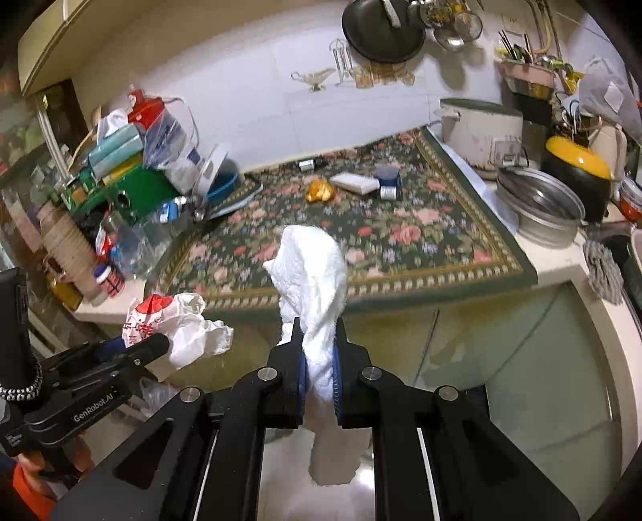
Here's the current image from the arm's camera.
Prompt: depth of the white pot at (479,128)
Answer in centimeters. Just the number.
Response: 41.1

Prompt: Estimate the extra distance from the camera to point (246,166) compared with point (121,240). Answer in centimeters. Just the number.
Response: 32.3

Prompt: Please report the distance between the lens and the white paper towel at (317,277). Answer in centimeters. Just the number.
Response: 10.7

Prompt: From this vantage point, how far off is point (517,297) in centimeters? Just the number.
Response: 35.1

